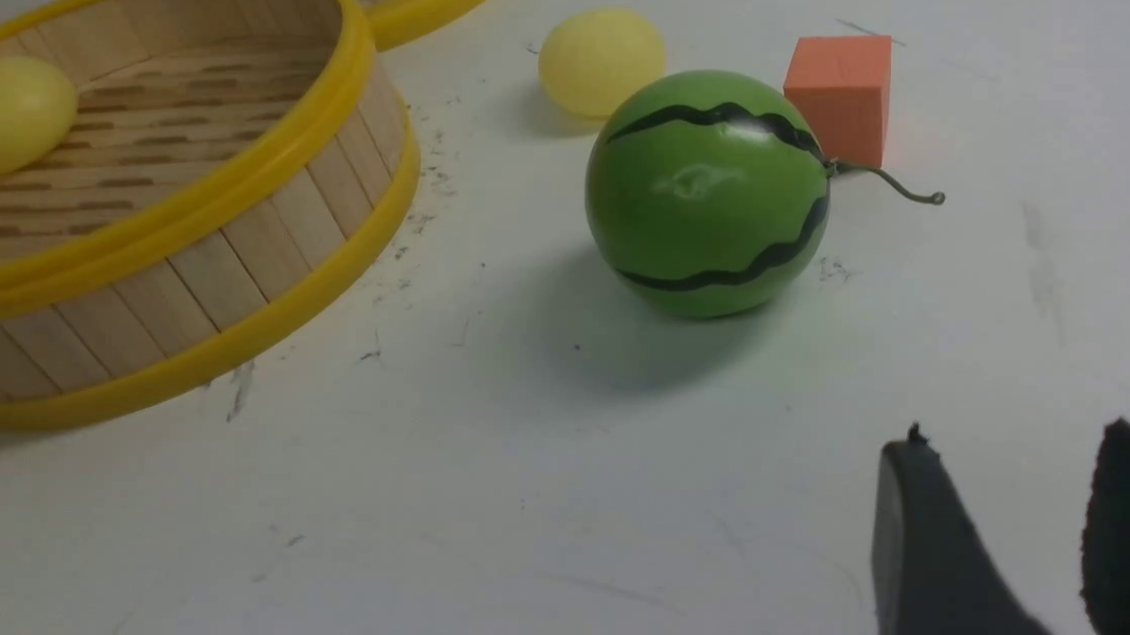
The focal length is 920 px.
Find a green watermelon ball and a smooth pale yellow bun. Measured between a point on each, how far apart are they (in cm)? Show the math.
Green watermelon ball: pixel (709, 167), depth ≈ 25.5 cm
Smooth pale yellow bun: pixel (602, 59), depth ≈ 37.9 cm
Gap in the image plane ≈ 7.1 cm
Depth gap = 37.9 - 25.5 = 12.4 cm
Distance = √(gap in the image plane² + depth gap²) = √(7.1² + 12.4²) = 14.3 cm
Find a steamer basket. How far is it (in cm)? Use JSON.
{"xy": [206, 213], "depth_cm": 29.5}
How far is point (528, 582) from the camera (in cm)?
24.6
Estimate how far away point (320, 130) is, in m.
0.319
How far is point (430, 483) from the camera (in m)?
0.276
